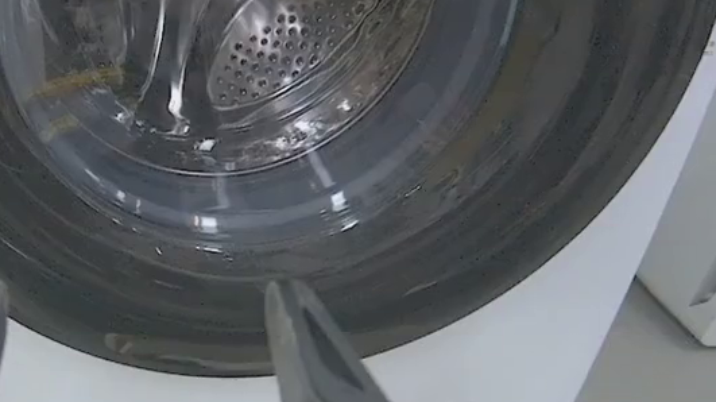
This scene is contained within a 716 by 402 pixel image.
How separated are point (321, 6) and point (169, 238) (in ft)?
0.607

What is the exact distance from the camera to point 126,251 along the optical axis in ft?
1.421

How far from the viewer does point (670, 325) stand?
3.242ft

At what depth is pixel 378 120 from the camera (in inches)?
19.40

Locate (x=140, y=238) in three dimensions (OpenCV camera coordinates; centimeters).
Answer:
(-14.9, 2.5, 44.4)

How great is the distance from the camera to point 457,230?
1.554ft

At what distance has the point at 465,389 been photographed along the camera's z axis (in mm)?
606

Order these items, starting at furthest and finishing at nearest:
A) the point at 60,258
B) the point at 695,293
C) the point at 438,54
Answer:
the point at 695,293 → the point at 438,54 → the point at 60,258

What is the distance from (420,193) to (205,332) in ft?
0.573

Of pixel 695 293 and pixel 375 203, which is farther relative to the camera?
pixel 695 293

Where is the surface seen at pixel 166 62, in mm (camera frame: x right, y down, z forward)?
(-125, -94, 434)

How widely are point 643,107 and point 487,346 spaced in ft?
0.741

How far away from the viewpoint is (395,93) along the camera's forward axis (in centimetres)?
48.9

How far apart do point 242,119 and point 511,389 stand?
1.114 feet

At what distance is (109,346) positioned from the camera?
0.442m

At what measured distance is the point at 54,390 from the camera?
491 mm

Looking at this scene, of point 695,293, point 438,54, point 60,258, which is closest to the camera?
point 60,258

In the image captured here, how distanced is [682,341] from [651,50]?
2.103 ft

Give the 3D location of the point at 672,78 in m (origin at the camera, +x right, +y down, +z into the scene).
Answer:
(0.170, -0.067, 0.439)

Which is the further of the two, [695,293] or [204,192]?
[695,293]

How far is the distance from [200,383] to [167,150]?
7.84 inches

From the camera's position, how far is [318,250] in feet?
1.553

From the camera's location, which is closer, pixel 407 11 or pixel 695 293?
pixel 407 11
